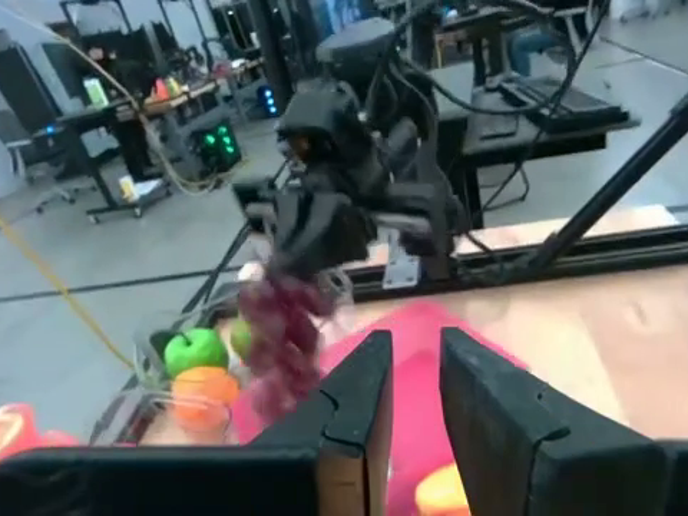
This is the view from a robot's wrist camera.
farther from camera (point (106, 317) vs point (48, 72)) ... Point (48, 72).
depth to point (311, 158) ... 0.34 m.
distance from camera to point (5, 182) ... 5.30 m.
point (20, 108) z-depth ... 4.30 m.
